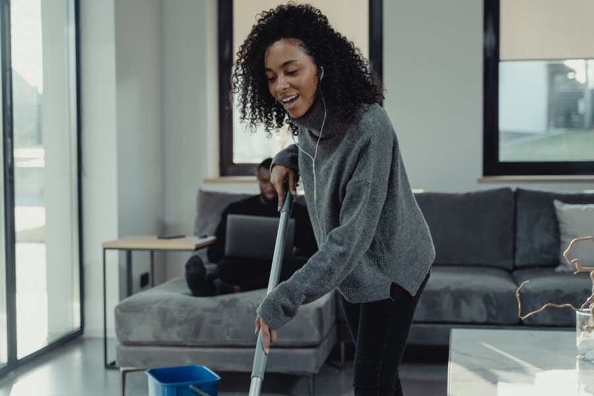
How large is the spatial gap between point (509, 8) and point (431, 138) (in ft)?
3.00

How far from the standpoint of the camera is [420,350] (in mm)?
3504

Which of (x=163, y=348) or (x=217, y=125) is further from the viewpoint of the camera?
(x=217, y=125)

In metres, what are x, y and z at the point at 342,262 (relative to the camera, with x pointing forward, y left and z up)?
(1.34, -0.09, -0.12)

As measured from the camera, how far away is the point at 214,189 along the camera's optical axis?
4250mm

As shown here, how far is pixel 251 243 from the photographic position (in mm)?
3227

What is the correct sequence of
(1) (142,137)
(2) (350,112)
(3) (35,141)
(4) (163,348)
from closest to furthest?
(2) (350,112)
(4) (163,348)
(3) (35,141)
(1) (142,137)

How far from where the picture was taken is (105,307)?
3270 mm

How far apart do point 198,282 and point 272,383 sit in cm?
54

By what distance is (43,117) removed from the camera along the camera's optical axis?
11.6 feet

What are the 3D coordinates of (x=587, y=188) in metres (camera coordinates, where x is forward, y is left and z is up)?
(4.05, -1.67, 0.06)

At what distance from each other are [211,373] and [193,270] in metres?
1.09

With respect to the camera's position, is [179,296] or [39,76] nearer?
[179,296]

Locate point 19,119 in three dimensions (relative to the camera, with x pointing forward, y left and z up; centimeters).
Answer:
(329, 130, 37)

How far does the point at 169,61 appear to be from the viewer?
439 cm

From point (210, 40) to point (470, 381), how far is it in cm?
320

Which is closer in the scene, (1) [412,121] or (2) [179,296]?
(2) [179,296]

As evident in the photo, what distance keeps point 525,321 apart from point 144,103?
8.00 feet

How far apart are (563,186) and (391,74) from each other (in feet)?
3.93

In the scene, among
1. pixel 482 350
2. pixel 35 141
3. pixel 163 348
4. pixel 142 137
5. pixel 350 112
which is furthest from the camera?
pixel 142 137

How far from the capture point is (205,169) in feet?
14.4

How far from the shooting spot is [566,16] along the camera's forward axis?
4133 millimetres

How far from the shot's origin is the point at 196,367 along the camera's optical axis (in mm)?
2078
